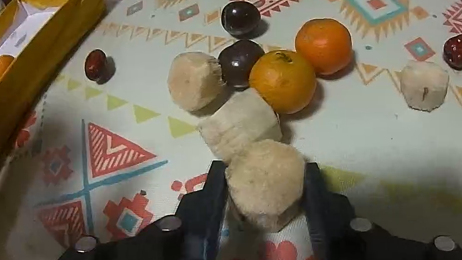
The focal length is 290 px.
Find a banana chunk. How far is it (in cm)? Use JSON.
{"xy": [266, 187], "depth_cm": 10.1}
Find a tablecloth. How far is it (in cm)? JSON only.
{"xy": [405, 147], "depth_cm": 12.9}
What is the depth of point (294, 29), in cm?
19.4
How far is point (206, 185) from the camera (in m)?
0.100
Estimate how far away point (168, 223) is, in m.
0.076
